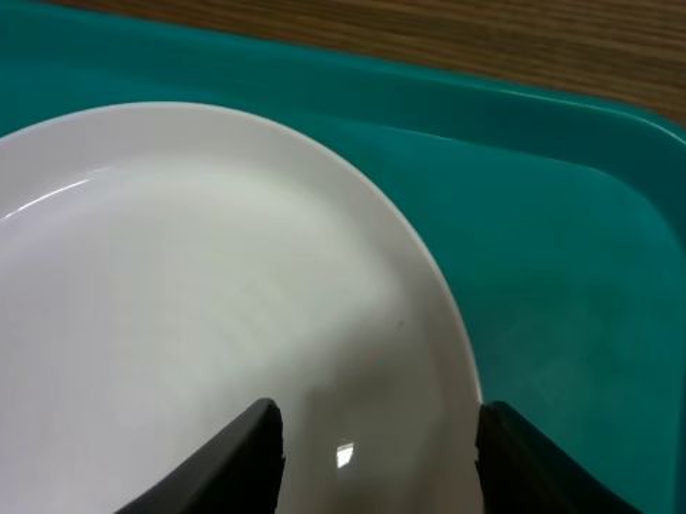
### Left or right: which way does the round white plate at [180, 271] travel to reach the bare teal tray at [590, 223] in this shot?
right

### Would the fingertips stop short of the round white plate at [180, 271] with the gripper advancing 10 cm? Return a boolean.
False

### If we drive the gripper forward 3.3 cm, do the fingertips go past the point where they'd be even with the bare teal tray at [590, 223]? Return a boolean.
False

